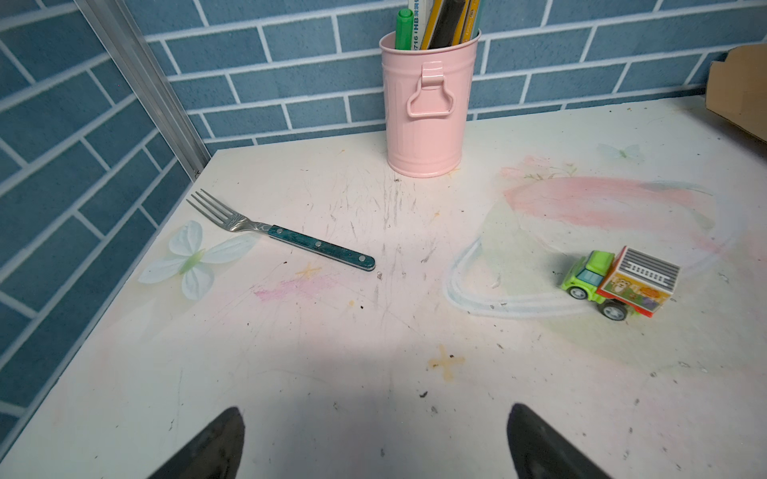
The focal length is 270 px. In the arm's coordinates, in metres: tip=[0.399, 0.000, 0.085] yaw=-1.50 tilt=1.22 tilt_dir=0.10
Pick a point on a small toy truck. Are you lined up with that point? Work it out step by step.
Small toy truck: at (620, 286)
Going straight down, the gripper lands at: (381, 461)
Offset right in the image ≈ 0.158 m
Offset up in the image ≈ 0.080 m
Image right, in the arm's axes = (cos(yaw), sin(yaw)) = (cos(-1.50), sin(-1.50)) = (0.071, -0.997)
Image up, in the arm's axes = (-sin(yaw), cos(yaw)) = (0.997, 0.071)
Move = offset right * image right + offset up * image up = 0.158 * (0.071, -0.997) + 0.080 * (0.997, 0.071) = (0.091, -0.152) m
New position = tip + move = (0.399, 0.000) + (0.091, -0.152) = (0.490, -0.152) m
Length of the move = sqrt(0.091^2 + (-0.152)^2) = 0.177 m
Lined up (within 0.02 m)? 0.177 >= 0.02, so no
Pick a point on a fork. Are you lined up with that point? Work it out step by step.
Fork: at (282, 232)
Going straight down, the gripper lands at: (381, 461)
Offset right in the image ≈ -0.096 m
Offset up in the image ≈ 0.181 m
Image right, in the arm's axes = (cos(yaw), sin(yaw)) = (cos(-1.50), sin(-1.50)) = (0.071, -0.997)
Image up, in the arm's axes = (-sin(yaw), cos(yaw)) = (0.997, 0.071)
Move = offset right * image right + offset up * image up = -0.096 * (0.071, -0.997) + 0.181 * (0.997, 0.071) = (0.174, 0.109) m
New position = tip + move = (0.399, 0.000) + (0.174, 0.109) = (0.573, 0.109) m
Length of the move = sqrt(0.174^2 + 0.109^2) = 0.205 m
Lined up (within 0.02 m)? 0.205 >= 0.02, so no
